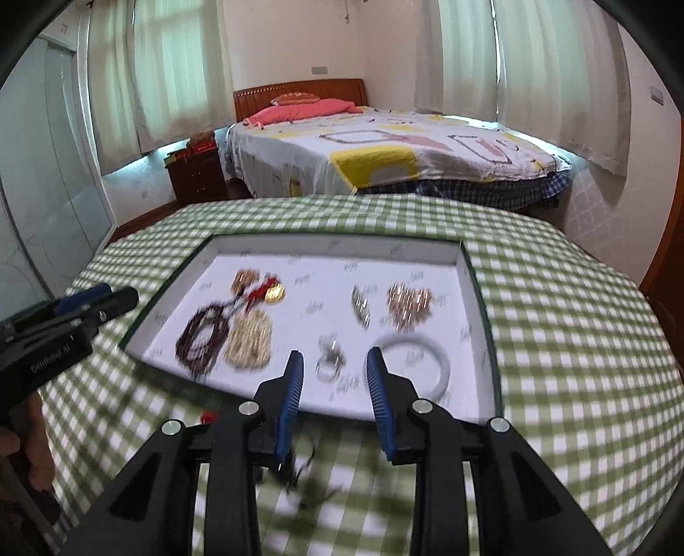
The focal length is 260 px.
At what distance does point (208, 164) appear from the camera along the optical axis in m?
1.75

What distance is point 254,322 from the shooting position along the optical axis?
0.24m

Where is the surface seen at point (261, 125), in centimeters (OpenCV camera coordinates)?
(-53.1, -124.6, 159.6)

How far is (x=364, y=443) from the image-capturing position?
157 mm

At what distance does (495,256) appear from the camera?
0.29m

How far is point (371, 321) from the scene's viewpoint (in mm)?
237

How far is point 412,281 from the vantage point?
273 millimetres

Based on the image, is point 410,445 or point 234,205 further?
point 234,205

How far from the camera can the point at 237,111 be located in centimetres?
181.1

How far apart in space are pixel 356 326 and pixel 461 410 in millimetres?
118

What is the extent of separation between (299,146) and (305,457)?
665 mm

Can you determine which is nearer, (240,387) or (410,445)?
(410,445)

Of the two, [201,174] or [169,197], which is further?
[169,197]

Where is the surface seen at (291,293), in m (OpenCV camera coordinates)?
(-0.044, -0.001, 0.276)

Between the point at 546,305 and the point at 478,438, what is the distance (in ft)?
0.86

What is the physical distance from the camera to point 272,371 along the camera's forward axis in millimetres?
206

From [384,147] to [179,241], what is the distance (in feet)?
1.58
